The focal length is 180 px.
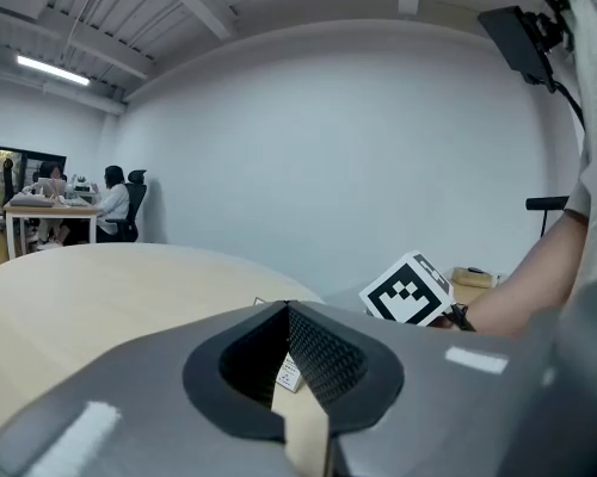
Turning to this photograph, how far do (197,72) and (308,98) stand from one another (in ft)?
5.147

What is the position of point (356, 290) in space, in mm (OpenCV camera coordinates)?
(389, 352, 1190)

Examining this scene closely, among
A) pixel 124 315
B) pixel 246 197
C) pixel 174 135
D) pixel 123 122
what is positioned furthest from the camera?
pixel 123 122

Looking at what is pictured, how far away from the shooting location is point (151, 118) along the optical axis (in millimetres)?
1694

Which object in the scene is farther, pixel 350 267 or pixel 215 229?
pixel 215 229

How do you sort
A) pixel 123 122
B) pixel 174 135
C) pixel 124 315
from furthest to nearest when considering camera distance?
1. pixel 123 122
2. pixel 174 135
3. pixel 124 315

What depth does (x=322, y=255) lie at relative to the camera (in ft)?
4.042

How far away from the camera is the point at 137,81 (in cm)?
163.8

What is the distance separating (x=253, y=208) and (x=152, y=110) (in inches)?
91.66

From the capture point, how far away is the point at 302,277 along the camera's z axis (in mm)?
1289

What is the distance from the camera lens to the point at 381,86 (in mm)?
967

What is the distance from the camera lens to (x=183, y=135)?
151.9cm

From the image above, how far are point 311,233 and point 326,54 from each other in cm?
146.7

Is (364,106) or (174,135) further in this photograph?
(174,135)

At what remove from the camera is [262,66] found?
118.6 centimetres

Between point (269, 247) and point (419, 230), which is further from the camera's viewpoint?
point (269, 247)

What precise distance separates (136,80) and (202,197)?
2.916 meters

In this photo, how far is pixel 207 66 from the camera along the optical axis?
1.350 m

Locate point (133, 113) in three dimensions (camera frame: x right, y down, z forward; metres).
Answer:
(-2.759, -2.040, 1.861)

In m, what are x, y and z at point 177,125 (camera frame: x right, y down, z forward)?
(-1.366, -1.263, 1.537)

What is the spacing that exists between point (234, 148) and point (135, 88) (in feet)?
9.039

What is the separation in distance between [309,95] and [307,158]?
51.3cm

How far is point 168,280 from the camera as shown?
47.2 centimetres
